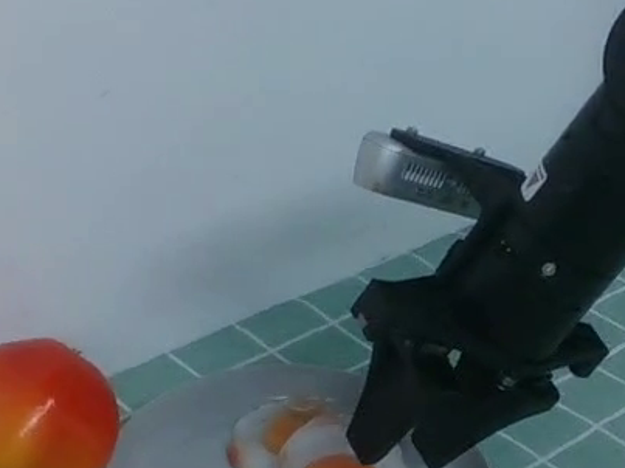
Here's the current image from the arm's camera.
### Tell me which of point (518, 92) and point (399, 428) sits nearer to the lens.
point (399, 428)

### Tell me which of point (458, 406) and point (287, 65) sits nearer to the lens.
point (458, 406)

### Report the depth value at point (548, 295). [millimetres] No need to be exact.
585

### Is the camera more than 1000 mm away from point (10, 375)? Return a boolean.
false

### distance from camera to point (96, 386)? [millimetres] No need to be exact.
655

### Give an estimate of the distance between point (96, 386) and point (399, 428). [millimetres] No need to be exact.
142

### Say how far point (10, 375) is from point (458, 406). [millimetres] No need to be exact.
200

